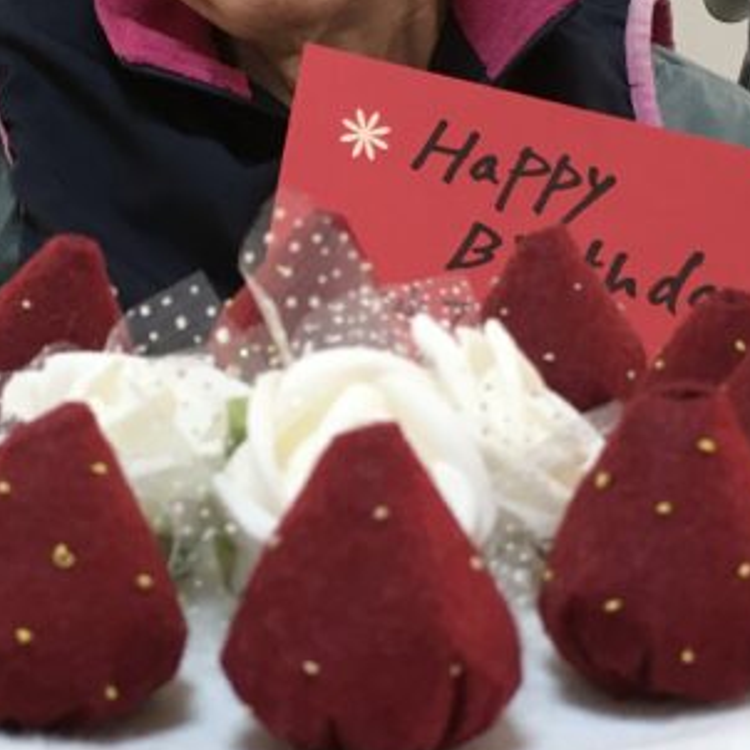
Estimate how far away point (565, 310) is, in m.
0.576
